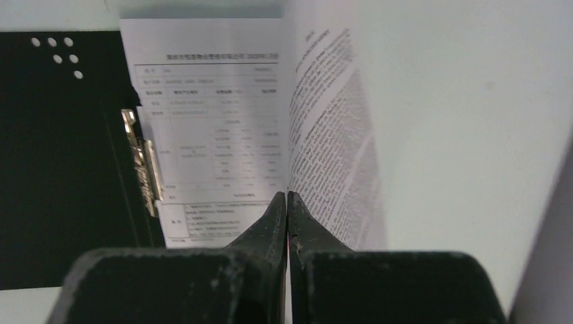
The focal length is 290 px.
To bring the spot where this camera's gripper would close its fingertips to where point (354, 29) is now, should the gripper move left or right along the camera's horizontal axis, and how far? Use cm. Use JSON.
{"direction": "right", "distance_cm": 6.2}

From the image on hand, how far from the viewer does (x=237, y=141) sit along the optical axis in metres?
0.311

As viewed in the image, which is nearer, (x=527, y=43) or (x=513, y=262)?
(x=527, y=43)

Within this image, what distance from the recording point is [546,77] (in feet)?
0.971

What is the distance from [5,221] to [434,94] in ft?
1.667

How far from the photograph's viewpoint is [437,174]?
1.103 ft

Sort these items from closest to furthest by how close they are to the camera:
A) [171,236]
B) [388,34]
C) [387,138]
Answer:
[388,34], [387,138], [171,236]

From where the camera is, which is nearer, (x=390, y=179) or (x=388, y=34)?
(x=388, y=34)

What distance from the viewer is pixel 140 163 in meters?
0.316

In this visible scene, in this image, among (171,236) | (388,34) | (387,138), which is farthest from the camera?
(171,236)

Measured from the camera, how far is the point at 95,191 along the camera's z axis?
1.081 feet

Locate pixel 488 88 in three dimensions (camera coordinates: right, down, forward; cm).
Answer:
(20.8, -7.8, 29.9)

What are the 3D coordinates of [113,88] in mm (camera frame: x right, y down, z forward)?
(-174, -75, 287)

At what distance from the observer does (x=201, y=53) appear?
277mm

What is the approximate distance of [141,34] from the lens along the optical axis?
0.269 m

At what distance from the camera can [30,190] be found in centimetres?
32.7

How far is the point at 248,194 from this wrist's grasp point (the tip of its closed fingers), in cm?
19.4

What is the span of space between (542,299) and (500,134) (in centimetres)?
27.4

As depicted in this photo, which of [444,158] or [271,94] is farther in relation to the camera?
[444,158]

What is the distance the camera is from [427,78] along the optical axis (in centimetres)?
29.3

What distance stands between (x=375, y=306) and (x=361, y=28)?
0.288 metres

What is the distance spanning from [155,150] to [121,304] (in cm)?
31.0

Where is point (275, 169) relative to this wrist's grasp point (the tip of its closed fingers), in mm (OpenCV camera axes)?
(-15, -10, 176)

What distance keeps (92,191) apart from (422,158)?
0.378 meters

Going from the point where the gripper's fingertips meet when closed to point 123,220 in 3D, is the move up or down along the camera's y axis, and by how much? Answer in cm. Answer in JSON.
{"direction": "down", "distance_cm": 5.1}

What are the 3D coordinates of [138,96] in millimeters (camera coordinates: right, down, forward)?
(-152, -67, 290)

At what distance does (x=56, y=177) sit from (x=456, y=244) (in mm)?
490
